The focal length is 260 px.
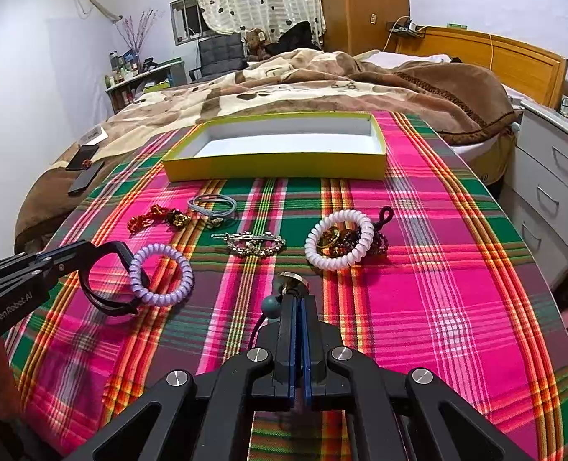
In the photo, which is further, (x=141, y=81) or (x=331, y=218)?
(x=141, y=81)

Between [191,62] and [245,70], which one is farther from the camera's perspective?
[191,62]

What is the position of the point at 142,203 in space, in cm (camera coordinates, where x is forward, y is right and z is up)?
(29.5, -18.2, 3.5)

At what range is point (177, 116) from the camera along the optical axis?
2.601 feet

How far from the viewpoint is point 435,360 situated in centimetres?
12.3

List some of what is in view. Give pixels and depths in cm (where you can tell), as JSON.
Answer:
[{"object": "white coil tie", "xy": [339, 244]}, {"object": "purple coil hair tie", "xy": [161, 275]}, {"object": "empty yellow-green box", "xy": [274, 166], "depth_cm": 28.6}, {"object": "metal charm", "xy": [291, 281], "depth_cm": 13.5}, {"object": "gold hair clip", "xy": [251, 244], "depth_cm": 21.7}, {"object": "brown blanket", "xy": [297, 83], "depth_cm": 101.2}]

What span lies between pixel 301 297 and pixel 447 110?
0.808 meters

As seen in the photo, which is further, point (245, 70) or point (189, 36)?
point (189, 36)

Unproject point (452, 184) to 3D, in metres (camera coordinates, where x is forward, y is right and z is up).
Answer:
(0.252, 0.197, 0.055)

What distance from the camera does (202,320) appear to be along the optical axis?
166 millimetres

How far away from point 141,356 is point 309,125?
1.239 ft

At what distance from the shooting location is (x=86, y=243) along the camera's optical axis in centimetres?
15.9

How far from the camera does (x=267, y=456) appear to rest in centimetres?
9.5

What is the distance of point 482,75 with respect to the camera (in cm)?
54.3

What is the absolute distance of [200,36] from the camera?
2008 mm

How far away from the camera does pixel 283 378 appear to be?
0.069 m

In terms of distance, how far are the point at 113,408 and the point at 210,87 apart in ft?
4.469

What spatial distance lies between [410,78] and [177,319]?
1109 millimetres
